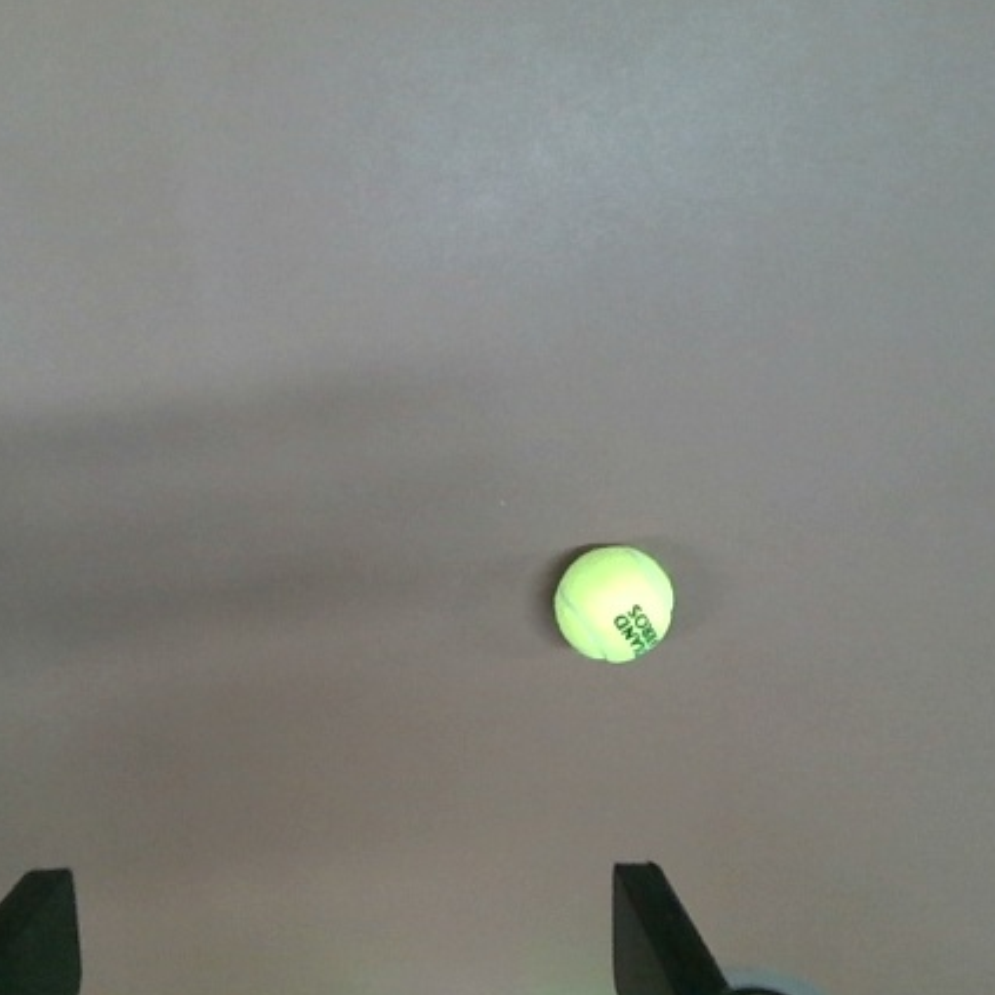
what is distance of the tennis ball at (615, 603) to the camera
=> 51.6 cm.
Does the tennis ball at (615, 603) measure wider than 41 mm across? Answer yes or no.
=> Yes.
